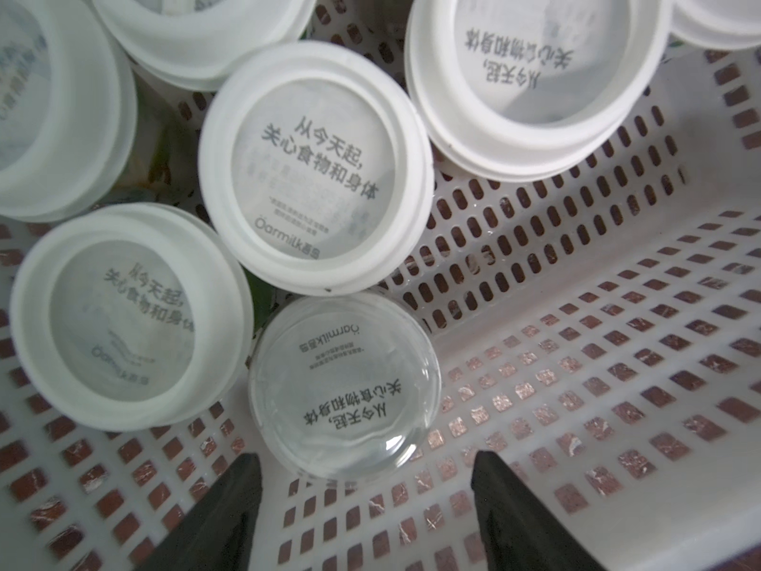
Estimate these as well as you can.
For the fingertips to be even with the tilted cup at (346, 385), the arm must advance 3 cm.
